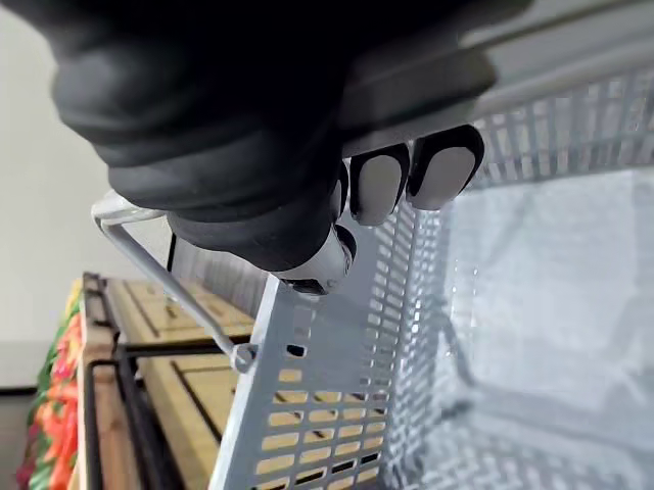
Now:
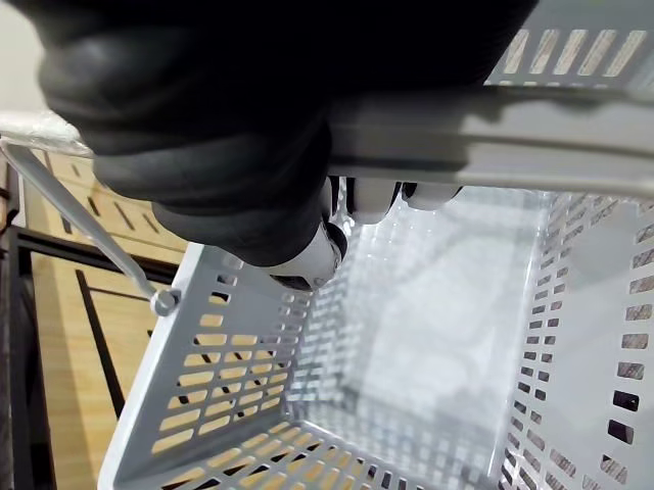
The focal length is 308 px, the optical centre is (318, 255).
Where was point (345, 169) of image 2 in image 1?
on the gripper
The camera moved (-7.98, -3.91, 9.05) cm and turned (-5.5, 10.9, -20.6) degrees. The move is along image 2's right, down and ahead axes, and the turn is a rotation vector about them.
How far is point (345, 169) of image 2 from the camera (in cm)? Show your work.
Same point in image 1: it moves with the camera, so can't triangulate
Estimated depth ≈ 7.9 cm
